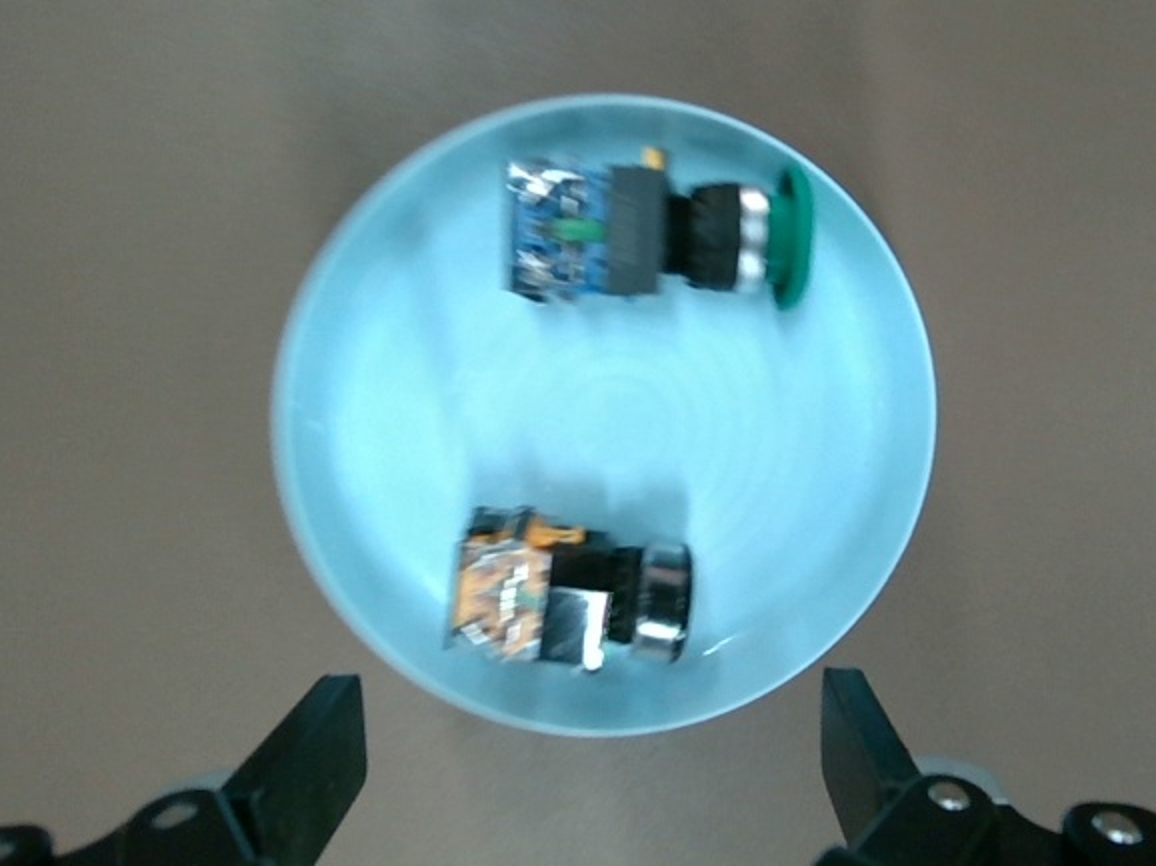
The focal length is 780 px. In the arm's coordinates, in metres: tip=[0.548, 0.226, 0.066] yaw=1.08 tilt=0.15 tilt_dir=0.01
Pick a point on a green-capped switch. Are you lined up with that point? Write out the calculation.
Green-capped switch: pixel (645, 239)
Going straight down, the gripper lands at: (595, 571)
Offset right in the picture ≈ 0.015 m
Offset up in the picture ≈ 0.092 m
Picture right, in the arm's axes = (cos(yaw), sin(yaw)) = (cos(1.08), sin(1.08)) = (0.471, 0.882)
Picture up, in the arm's axes = (-sin(yaw), cos(yaw)) = (-0.882, 0.471)
Move = offset right * picture right + offset up * picture up = 0.015 * (0.471, 0.882) + 0.092 * (-0.882, 0.471) = (-0.074, 0.057) m
New position = tip + move = (0.548, 0.226) + (-0.074, 0.057) = (0.474, 0.283) m
Length of the move = sqrt((-0.074)^2 + 0.057^2) = 0.093 m
Lined up (within 0.02 m)? 0.093 >= 0.02, so no
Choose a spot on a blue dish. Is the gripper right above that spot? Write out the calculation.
Blue dish: pixel (379, 427)
Going straight down, the gripper lands at: (595, 571)
Offset right in the picture ≈ -0.062 m
Offset up in the picture ≈ 0.039 m
Picture right, in the arm's axes = (cos(yaw), sin(yaw)) = (cos(1.08), sin(1.08)) = (0.471, 0.882)
Picture up, in the arm's axes = (-sin(yaw), cos(yaw)) = (-0.882, 0.471)
Move = offset right * picture right + offset up * picture up = -0.062 * (0.471, 0.882) + 0.039 * (-0.882, 0.471) = (-0.064, -0.036) m
New position = tip + move = (0.548, 0.226) + (-0.064, -0.036) = (0.484, 0.190) m
Length of the move = sqrt((-0.064)^2 + (-0.036)^2) = 0.073 m
Lined up (within 0.02 m)? 0.073 >= 0.02, so no
